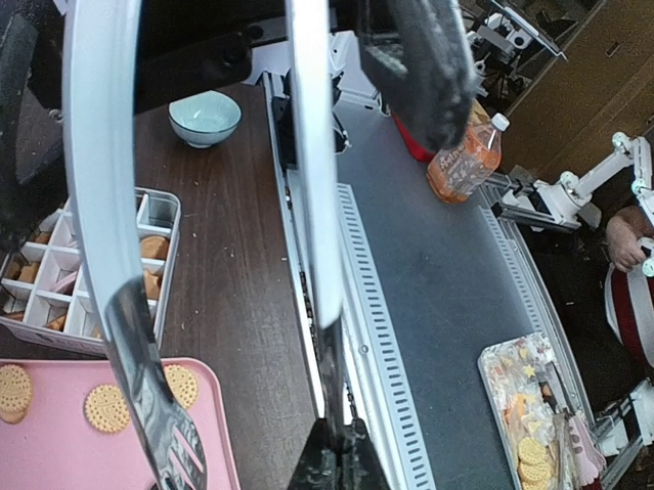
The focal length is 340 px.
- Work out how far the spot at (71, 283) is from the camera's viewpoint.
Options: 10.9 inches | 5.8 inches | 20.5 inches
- 10.9 inches
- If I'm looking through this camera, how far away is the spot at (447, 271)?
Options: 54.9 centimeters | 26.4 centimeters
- 54.9 centimeters
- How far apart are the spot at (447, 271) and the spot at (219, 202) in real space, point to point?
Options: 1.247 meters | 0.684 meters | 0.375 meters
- 0.375 meters
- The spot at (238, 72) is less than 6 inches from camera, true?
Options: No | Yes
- Yes
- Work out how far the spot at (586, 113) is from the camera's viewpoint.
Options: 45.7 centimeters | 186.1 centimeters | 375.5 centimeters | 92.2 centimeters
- 186.1 centimeters
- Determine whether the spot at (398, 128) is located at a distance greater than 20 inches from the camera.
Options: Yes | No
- Yes
